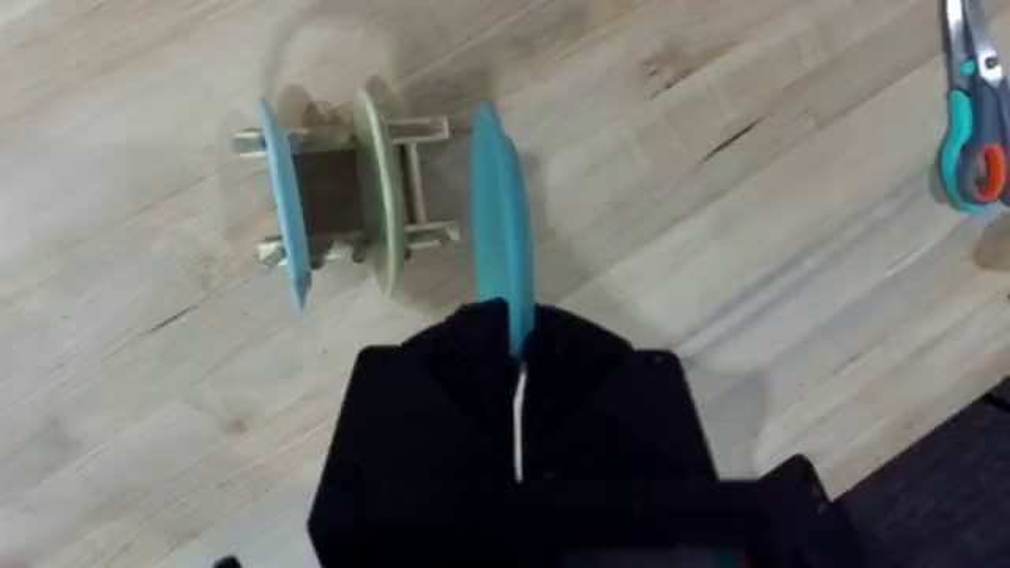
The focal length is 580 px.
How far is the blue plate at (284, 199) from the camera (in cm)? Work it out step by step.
Actual size ≈ 9.7 cm
Edge pixels: (270, 106), (306, 300)
Size in the image = √((306 - 270)² + (300 - 106)²) = 197 px
Depth = focal length · actual size / size in the image = 580 · 9.7 / 197 = 28.6 cm
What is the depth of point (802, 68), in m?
0.431
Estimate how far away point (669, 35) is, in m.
0.403
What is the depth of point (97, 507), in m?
0.386
